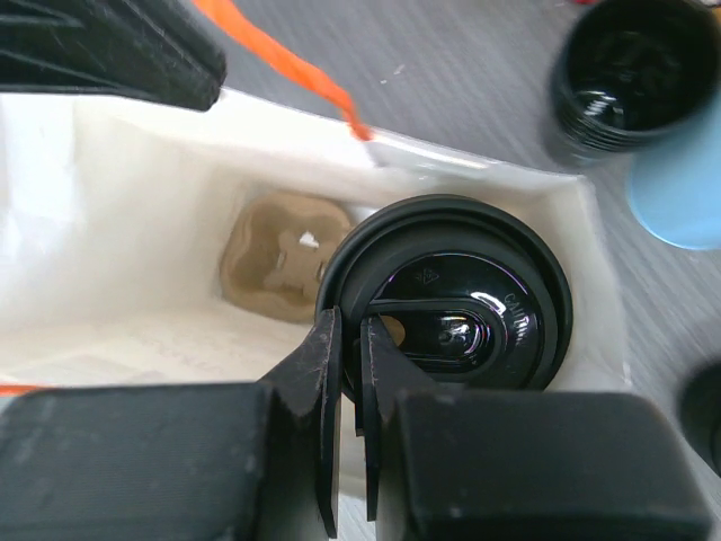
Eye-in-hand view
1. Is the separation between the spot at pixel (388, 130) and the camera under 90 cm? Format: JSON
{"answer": true}
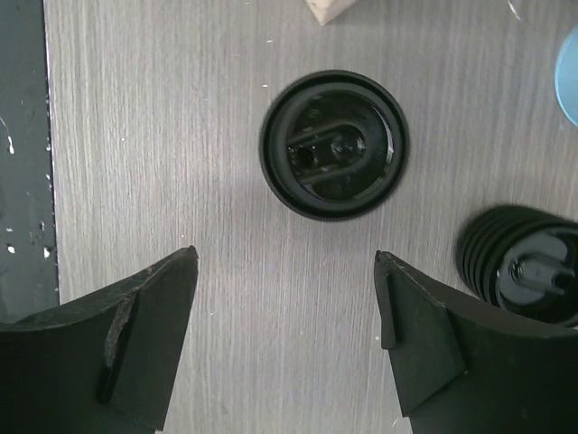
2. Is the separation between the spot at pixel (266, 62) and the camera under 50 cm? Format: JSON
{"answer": true}
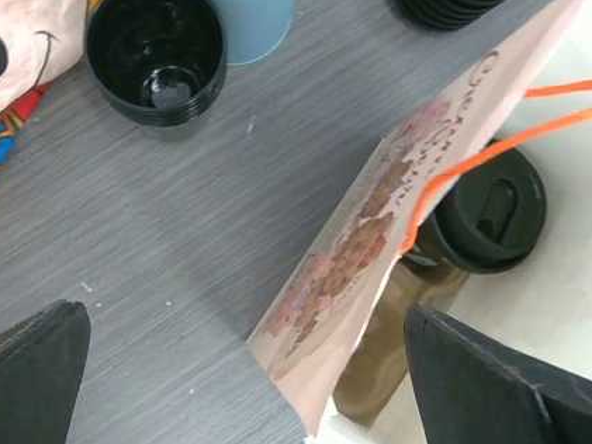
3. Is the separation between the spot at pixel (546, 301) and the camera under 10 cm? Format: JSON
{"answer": false}
